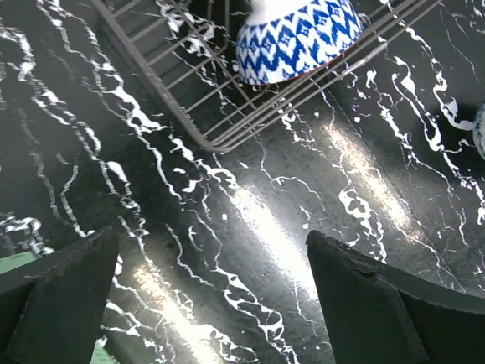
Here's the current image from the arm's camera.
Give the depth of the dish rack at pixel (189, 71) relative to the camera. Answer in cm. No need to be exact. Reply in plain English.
35 centimetres or so.
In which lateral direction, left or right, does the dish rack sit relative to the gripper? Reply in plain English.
For the dish rack, it's left.
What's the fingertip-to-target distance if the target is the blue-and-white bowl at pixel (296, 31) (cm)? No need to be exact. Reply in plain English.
Around 19 centimetres, I'd say.
